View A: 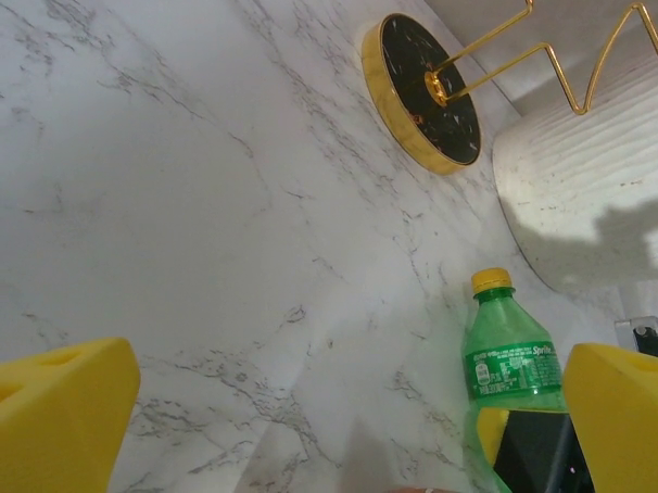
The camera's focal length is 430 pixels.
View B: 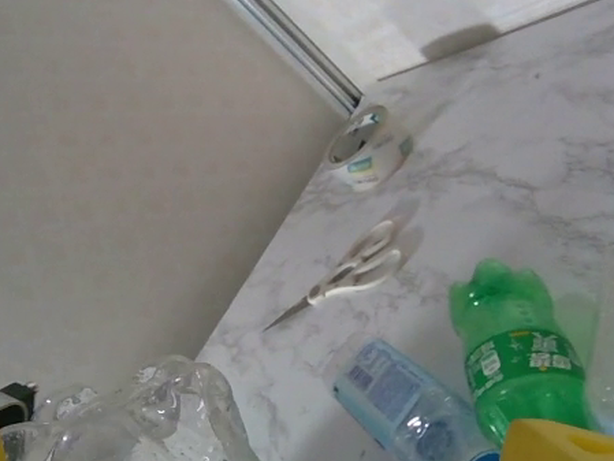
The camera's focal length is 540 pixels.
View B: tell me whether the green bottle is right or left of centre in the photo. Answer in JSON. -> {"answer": "right"}
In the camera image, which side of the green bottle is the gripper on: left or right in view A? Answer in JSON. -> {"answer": "left"}
